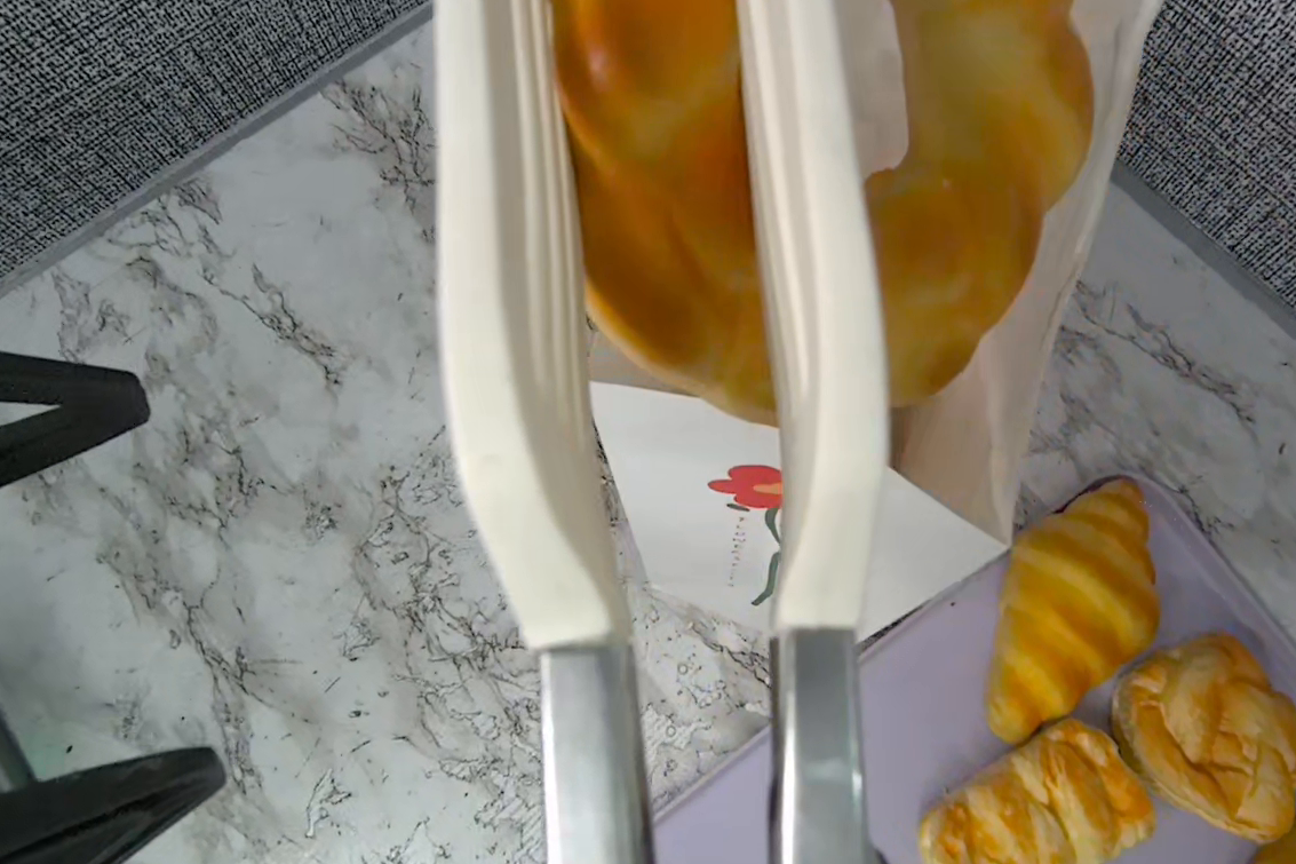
In the real world, how long is the squeezed croissant @ (1075, 626) in cm? A rough figure will do.
About 11 centimetres

